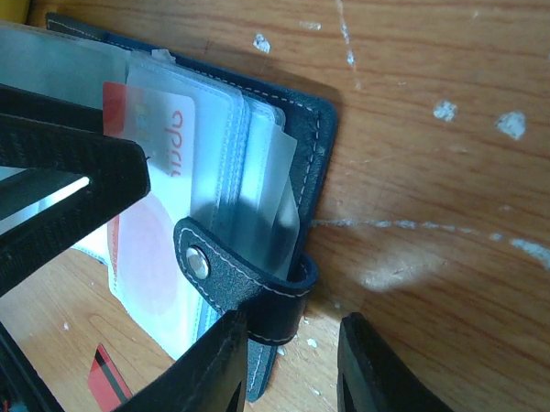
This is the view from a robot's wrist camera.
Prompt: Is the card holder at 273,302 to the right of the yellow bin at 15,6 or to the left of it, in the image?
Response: Right.

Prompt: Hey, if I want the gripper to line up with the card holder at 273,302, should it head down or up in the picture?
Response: Up.

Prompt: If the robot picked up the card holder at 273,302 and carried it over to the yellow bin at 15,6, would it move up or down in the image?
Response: Up.

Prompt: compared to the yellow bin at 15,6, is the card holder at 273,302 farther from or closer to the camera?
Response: Closer.

